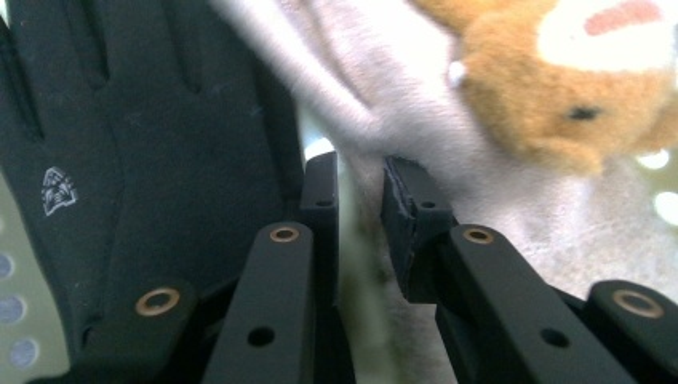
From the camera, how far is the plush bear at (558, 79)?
5.9 centimeters
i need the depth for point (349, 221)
10.1 centimeters
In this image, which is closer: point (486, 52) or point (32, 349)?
Point (486, 52)
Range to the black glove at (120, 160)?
9.9 centimeters
